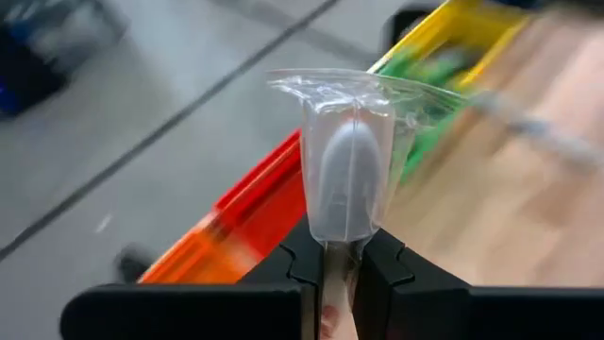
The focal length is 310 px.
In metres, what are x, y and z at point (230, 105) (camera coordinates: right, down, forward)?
(-0.427, -0.391, 1.784)

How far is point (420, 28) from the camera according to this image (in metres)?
0.44

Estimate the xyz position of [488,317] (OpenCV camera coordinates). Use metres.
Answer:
(0.021, 0.017, 0.035)

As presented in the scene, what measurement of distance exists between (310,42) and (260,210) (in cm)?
183.3

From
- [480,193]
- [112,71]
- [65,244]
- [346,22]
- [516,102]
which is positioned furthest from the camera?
[112,71]

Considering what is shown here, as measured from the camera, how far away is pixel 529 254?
1.009ft

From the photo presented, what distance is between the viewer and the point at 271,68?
6.235 ft

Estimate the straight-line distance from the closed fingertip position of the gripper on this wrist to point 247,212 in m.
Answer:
0.27

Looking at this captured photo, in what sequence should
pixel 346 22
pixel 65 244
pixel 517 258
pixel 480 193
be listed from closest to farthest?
pixel 517 258 → pixel 480 193 → pixel 65 244 → pixel 346 22

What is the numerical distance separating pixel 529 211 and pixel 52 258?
184.2 cm

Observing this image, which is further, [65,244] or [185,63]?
[185,63]

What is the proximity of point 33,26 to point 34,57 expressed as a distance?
369mm

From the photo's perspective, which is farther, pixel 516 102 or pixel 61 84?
pixel 61 84

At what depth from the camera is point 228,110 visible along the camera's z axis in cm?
175.7

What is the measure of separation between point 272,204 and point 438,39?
0.36m

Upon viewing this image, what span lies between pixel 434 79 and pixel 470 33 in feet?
0.51

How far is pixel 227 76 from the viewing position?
1.94 metres

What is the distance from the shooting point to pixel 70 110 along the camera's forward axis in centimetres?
206.2

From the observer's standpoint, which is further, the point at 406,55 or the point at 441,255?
the point at 406,55

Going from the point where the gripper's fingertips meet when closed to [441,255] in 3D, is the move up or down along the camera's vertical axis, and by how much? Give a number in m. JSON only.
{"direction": "down", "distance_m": 0.069}

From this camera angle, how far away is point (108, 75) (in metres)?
2.22

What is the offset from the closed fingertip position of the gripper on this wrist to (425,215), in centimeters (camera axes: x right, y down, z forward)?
(12.9, 3.1, 24.0)

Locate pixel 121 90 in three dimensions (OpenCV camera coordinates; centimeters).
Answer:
(-125.3, -56.4, 208.1)

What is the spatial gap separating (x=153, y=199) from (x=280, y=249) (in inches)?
63.65

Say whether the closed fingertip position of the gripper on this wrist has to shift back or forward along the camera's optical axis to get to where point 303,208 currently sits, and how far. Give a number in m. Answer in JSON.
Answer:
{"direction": "forward", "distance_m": 0.269}

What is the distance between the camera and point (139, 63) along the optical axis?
87.35 inches

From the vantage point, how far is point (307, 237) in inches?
3.15
